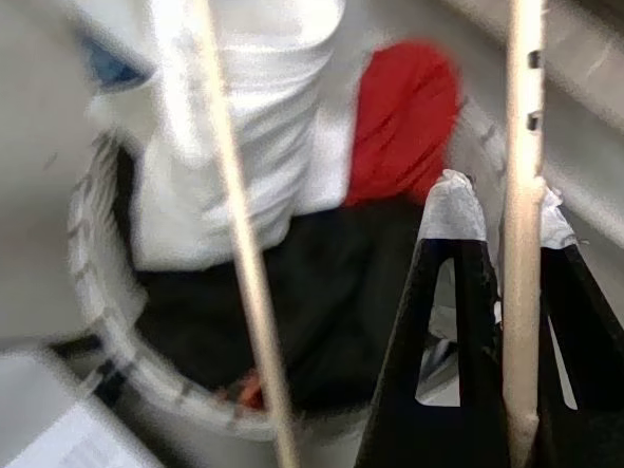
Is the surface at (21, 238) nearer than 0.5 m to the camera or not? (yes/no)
No.
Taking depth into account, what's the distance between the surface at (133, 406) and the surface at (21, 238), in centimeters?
It comes to 26.7 cm.
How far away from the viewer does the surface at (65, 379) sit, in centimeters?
About 61.7 cm.
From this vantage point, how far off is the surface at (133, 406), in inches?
Looks like 32.5 in.
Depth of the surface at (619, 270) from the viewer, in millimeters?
904 mm from the camera.
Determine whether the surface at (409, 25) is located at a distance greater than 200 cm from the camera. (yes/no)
No.
